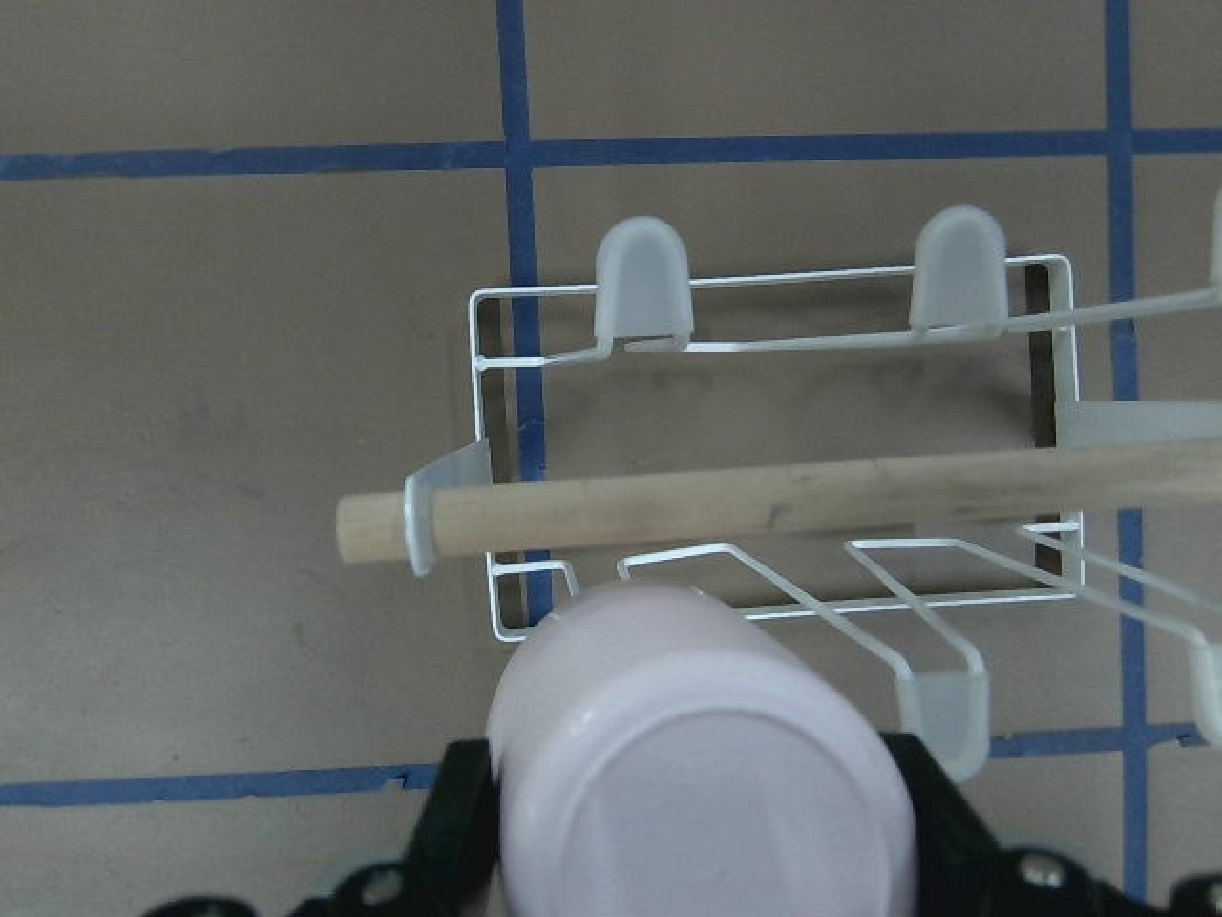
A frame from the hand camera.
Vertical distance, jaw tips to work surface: 0.19 m
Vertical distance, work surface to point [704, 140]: 0.00 m
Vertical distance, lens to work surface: 0.34 m
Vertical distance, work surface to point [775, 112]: 0.00 m
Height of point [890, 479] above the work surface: 0.17 m
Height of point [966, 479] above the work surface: 0.17 m
